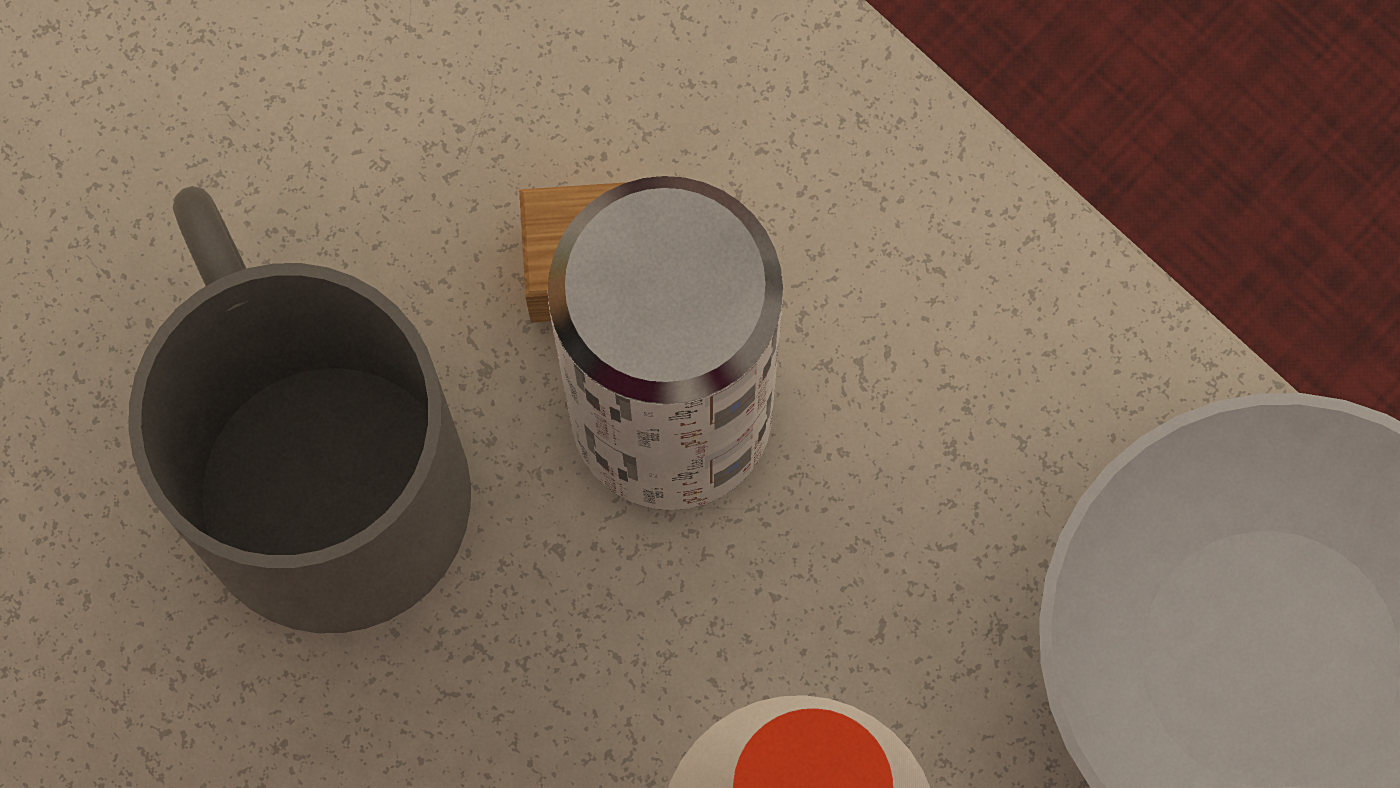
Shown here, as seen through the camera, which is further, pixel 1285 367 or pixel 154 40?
pixel 1285 367

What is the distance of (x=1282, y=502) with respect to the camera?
2.780ft

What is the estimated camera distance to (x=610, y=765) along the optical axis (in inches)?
33.11

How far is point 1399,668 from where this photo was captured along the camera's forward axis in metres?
0.842

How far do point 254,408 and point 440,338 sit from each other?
2.06 inches

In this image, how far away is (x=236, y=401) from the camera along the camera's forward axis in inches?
33.53

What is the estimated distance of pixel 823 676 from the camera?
2.776 ft

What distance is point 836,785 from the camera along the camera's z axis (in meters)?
0.609

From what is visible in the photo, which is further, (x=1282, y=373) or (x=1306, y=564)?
(x=1282, y=373)

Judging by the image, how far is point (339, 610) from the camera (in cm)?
81.6

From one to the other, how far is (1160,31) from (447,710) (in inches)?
33.47

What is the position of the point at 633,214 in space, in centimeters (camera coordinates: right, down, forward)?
(-1.5, -4.0, 73.5)

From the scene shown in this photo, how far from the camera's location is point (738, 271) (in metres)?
0.732

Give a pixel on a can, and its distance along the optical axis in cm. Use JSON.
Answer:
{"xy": [667, 339], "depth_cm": 72.8}

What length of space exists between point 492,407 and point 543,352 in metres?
0.020

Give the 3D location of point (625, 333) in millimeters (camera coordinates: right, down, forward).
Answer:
(-17, -14, 729)

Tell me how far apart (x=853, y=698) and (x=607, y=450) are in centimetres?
10.0
